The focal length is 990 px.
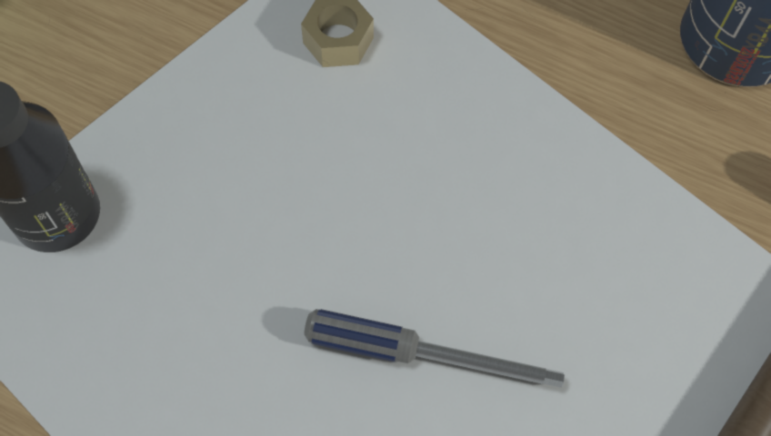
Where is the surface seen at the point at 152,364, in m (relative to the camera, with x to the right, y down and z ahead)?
(-0.124, 0.078, 0.525)

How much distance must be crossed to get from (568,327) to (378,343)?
107 millimetres

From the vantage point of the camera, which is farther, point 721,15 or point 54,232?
point 721,15

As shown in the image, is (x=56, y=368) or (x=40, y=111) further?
(x=56, y=368)

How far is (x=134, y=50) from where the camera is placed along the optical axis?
613 mm

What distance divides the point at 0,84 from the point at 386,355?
0.233m

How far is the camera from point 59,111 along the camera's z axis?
23.34 inches

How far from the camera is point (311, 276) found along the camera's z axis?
1.799 ft

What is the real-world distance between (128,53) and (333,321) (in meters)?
0.226

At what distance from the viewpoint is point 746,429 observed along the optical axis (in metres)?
0.490

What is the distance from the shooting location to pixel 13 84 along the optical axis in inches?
23.65

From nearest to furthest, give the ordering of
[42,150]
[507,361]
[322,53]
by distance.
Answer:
[42,150] < [507,361] < [322,53]

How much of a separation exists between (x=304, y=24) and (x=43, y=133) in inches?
7.16

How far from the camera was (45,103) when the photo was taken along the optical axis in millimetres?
595

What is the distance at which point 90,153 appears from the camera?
58.0 centimetres

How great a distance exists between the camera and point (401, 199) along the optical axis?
0.570 metres

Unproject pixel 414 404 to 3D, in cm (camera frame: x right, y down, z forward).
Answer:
(1.5, 9.8, 51.8)
